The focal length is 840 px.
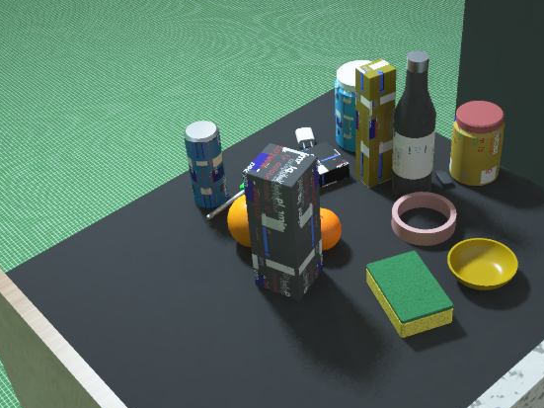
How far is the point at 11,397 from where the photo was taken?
2.075 metres

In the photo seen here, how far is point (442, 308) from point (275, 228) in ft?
0.767

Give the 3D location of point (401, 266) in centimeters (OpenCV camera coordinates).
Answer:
(17.3, 8.3, 112.7)

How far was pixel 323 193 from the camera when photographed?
130.8 centimetres

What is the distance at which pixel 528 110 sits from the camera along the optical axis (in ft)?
5.616

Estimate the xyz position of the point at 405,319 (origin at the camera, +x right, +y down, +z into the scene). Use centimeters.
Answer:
(16.7, 14.5, 105.5)

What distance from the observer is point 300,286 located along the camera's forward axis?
3.688ft

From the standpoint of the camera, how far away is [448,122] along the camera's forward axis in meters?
2.835

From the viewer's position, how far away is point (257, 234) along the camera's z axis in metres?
1.096

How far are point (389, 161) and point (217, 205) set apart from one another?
0.898 ft

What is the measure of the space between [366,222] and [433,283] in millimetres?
181

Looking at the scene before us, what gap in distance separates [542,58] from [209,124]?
74.2 cm

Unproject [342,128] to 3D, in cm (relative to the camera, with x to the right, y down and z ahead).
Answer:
(11.3, -12.1, 135.9)

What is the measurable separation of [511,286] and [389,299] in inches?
6.97

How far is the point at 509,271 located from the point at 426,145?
217 mm

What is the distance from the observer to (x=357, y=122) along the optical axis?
4.132 ft

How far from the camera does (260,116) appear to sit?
294.7 centimetres

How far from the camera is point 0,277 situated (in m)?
1.041
